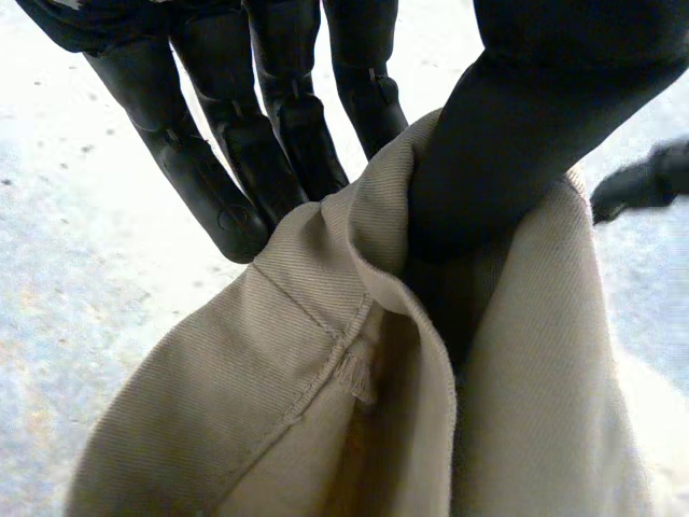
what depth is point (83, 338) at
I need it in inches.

19.9 inches

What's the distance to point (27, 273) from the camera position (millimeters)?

510 millimeters

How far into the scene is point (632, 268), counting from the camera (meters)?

0.699 meters

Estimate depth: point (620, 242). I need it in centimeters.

71.0 centimeters

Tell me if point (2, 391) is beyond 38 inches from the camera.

no

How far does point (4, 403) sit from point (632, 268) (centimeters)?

89.7 centimeters

